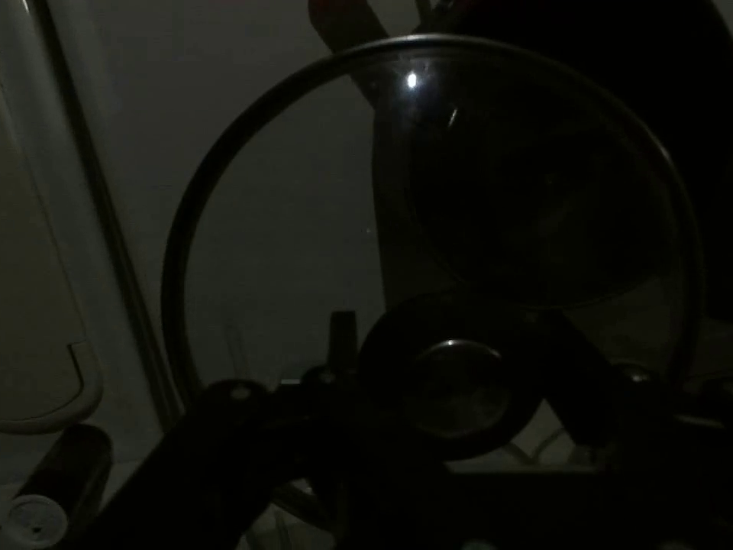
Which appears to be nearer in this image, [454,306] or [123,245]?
[454,306]

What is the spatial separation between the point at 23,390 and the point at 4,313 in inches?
2.51

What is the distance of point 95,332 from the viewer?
16.23 inches

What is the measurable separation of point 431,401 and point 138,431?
36.8 centimetres

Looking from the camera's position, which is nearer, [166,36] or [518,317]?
[518,317]

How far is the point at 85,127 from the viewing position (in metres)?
0.370

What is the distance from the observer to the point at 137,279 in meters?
0.408

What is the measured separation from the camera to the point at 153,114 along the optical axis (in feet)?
1.208

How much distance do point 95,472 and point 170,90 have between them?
0.285m

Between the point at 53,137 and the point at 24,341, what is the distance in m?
0.150

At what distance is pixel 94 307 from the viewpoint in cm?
40.6

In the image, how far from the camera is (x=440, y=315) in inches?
6.03

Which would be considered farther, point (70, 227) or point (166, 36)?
point (70, 227)

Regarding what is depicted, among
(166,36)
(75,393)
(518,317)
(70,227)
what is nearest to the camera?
(518,317)

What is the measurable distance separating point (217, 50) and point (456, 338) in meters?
0.291

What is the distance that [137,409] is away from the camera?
43.9 centimetres

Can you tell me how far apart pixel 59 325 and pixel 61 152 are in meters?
0.125

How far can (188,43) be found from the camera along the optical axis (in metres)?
0.357

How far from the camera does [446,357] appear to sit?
5.91 inches

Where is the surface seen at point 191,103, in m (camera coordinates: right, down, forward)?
(-0.117, -0.114, 0.369)

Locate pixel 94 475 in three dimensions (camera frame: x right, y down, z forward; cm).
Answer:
(-20.3, 15.0, 41.1)

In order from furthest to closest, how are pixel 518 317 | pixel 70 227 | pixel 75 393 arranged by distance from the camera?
1. pixel 75 393
2. pixel 70 227
3. pixel 518 317

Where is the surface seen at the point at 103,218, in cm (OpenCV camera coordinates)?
(-18.6, -4.0, 39.0)
